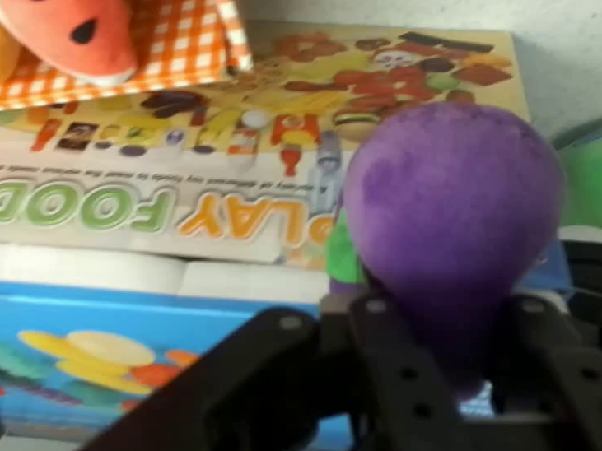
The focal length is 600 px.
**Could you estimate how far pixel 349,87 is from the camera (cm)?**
Somewhere near 26.9 cm.

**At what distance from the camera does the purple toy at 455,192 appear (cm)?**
11.8 cm, roughly.

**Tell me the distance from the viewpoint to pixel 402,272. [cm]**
12.7 cm or so.

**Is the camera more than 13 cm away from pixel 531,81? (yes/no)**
yes

